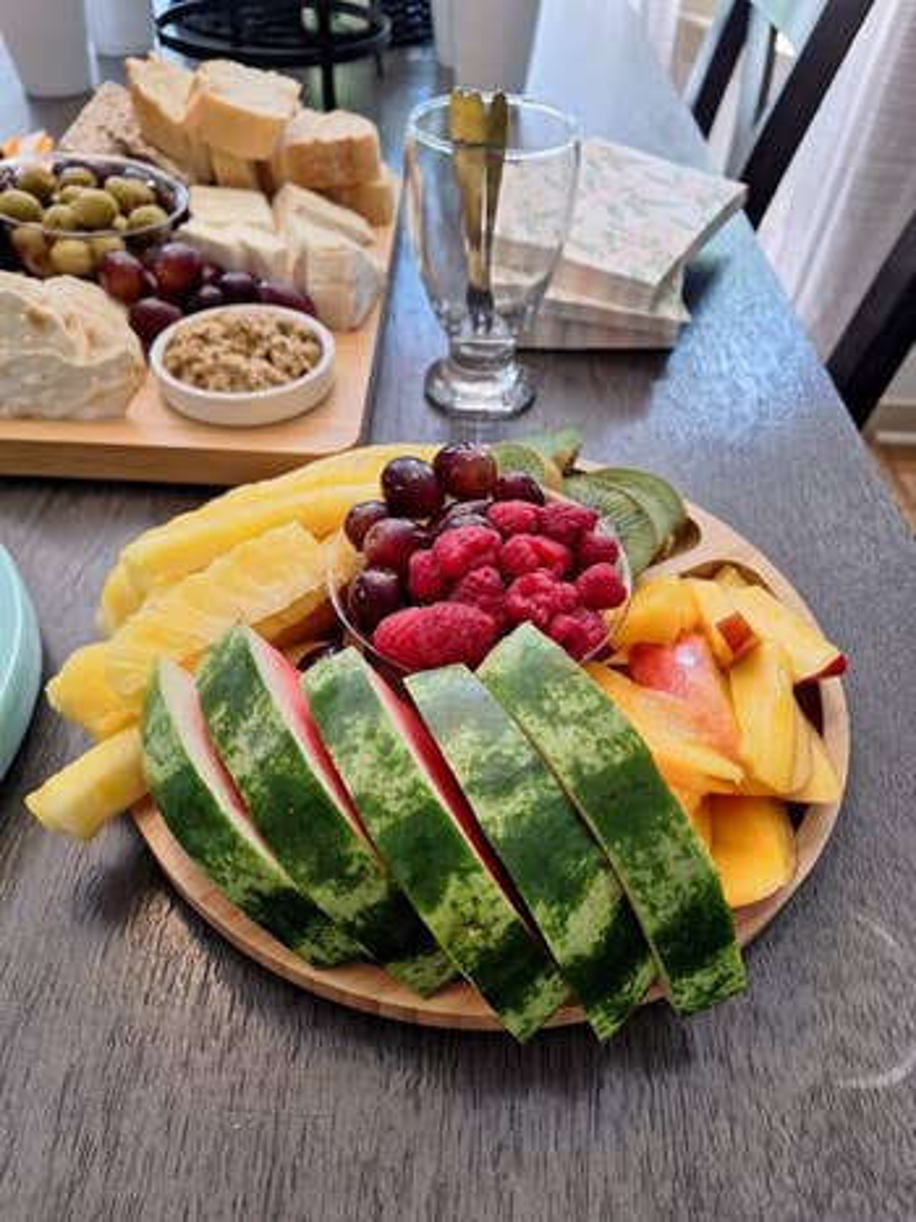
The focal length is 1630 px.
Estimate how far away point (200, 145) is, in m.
1.046
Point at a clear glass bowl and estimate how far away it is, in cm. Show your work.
Location: (391, 668)
Edge pixels: (331, 600), (632, 592)
Span in pixels = √((632 − 331)² + (600 − 592)²) = 301 px
Actual span ≈ 12.7 cm
Depth = focal length × actual span / span in pixels = 1630 × 12.7 / 301 = 68.8 cm
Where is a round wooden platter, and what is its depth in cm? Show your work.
Location: (464, 998)
Edge pixels: (265, 966), (836, 679)
Span in pixels = √((836 − 265)² + (966 − 679)²) = 639 px
Actual span ≈ 23.7 cm
Depth = focal length × actual span / span in pixels = 1630 × 23.7 / 639 = 60.5 cm
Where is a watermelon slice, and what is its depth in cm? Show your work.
Location: (624, 815)
Edge pixels: (516, 629), (731, 993)
Span in pixels = √((731 − 516)² + (993 − 629)²) = 423 px
Actual span ≈ 14.7 cm
Depth = focal length × actual span / span in pixels = 1630 × 14.7 / 423 = 56.6 cm
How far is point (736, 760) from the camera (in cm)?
62.2
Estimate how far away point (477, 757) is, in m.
0.569
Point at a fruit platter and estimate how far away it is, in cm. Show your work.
Location: (467, 736)
Edge pixels: (51, 681), (844, 783)
Span in pixels = √((844 − 51)² + (783 − 681)²) = 800 px
Actual span ≈ 29.8 cm
Depth = focal length × actual span / span in pixels = 1630 × 29.8 / 800 = 60.7 cm
